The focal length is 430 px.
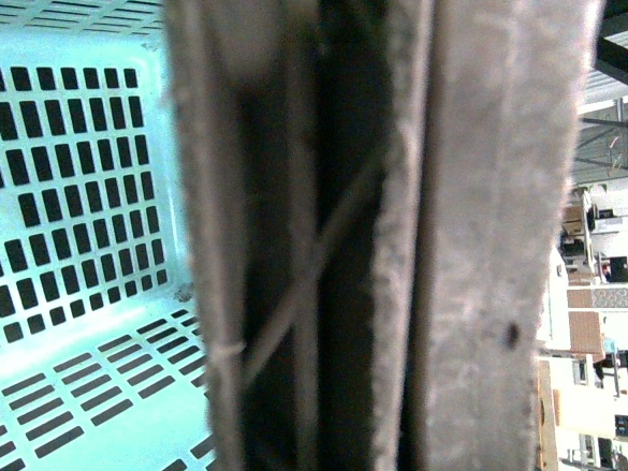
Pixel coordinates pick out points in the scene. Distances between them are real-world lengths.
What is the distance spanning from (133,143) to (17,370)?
5.7cm

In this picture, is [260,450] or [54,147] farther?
[54,147]

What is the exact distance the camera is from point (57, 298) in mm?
96

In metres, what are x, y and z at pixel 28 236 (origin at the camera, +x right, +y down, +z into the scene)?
(-0.060, 0.000, 0.088)

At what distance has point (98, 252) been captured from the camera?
10.1 centimetres

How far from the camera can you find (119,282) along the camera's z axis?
0.351 ft

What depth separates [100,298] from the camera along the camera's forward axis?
10.4cm

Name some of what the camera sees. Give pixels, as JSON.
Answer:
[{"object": "blurred handle", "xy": [475, 244]}]

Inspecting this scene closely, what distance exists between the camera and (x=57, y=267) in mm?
95

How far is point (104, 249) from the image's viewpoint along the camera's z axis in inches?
4.01

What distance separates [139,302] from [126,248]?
0.052 feet

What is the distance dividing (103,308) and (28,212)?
0.030m

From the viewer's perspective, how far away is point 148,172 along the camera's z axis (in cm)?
10.6

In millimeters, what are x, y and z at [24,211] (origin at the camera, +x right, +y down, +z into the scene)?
(-59, -5, 86)

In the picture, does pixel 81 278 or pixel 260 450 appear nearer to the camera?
pixel 260 450

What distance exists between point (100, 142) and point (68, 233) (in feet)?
0.070

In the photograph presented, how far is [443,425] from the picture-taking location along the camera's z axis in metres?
0.055
